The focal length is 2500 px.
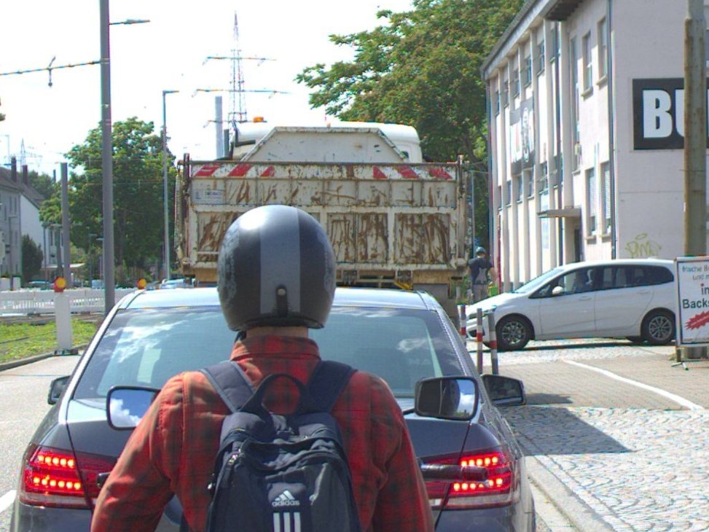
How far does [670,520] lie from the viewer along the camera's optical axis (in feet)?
48.8

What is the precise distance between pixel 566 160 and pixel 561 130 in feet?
3.82

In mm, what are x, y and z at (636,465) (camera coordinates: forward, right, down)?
(19050, 2156, 1511)

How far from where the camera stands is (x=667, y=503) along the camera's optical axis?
1577cm

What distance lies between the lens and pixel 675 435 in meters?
21.9

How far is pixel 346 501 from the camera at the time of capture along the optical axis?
459 cm

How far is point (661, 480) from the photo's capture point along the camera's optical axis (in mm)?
17498

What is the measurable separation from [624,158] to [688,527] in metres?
38.1

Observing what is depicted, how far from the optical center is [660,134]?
1952 inches

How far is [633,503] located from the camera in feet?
52.4

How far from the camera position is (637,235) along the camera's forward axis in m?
49.8

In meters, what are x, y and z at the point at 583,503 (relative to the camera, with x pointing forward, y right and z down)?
(16.21, 1.49, 1.54)

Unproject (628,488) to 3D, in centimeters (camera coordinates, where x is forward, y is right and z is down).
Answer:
(1706, 187, 151)

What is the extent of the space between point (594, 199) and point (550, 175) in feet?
42.7

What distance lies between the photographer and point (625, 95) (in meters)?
52.1

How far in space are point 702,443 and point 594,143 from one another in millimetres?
38725
